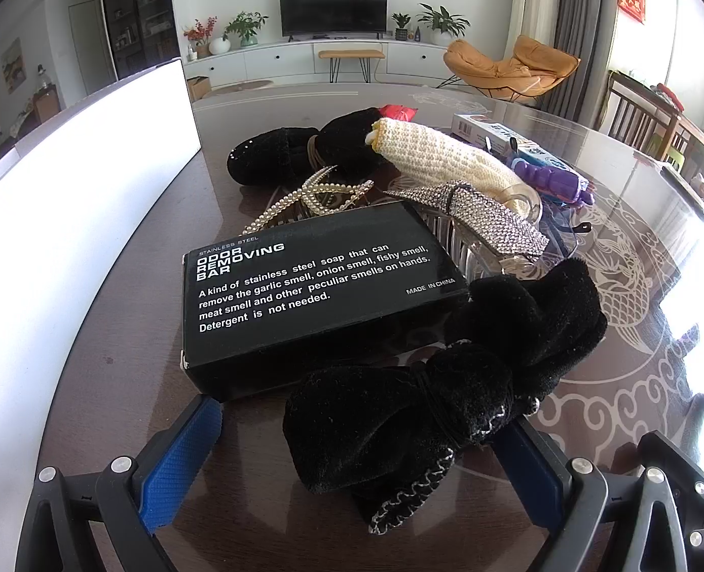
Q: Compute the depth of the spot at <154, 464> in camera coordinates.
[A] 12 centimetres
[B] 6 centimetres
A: B
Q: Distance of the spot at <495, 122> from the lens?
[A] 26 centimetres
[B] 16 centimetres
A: A
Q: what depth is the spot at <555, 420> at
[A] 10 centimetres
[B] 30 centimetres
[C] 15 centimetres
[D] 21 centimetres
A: A
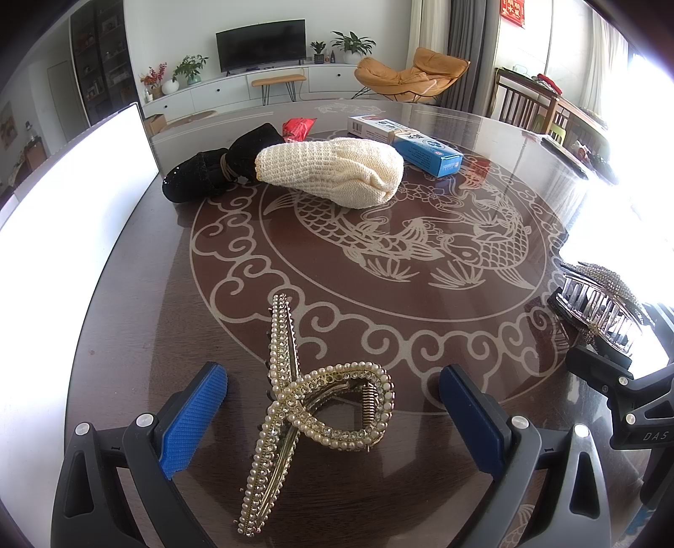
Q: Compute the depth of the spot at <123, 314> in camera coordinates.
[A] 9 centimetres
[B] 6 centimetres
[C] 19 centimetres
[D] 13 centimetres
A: D
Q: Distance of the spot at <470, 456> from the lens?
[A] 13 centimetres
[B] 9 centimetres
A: B
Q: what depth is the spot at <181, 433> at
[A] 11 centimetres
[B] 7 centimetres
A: B
